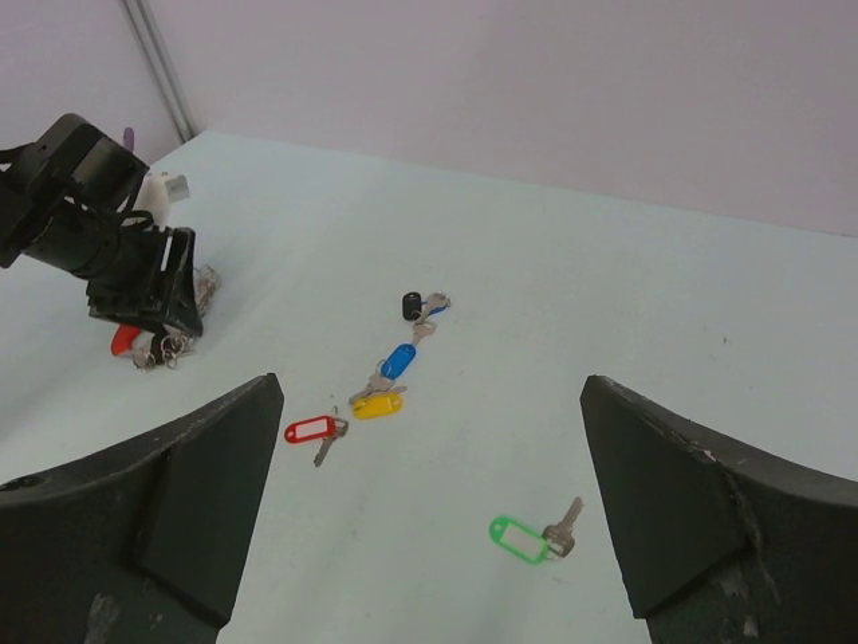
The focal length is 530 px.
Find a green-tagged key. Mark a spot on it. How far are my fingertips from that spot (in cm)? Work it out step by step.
Where the fingertips would meet: at (430, 385), depth ≈ 14.9 cm
Green-tagged key: at (507, 533), depth ≈ 41.4 cm
Ahead = object depth − fingertip depth = 41.4 − 14.9 = 26.5 cm
Right of the fingertips ≈ 5.9 cm
Down from the fingertips ≈ 14.7 cm
Straight-line distance = √(ahead² + right² + down²) = √(26.5² + 5.9² + 14.7²) = 30.9 cm
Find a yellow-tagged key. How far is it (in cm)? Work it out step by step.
Pixel: (385, 403)
Opposite edges: (353, 410), (401, 401)
Span in pixels = √((401 − 353)² + (410 − 401)²) = 49 px
Physical span ≈ 4.7 cm
Distance = focal length × physical span / span in pixels = 530 × 4.7 / 49 = 50.8 cm
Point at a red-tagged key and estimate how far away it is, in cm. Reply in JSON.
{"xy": [317, 428], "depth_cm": 49.3}
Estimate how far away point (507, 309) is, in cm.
58.9
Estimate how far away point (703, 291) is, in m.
0.587
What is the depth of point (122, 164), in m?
0.434
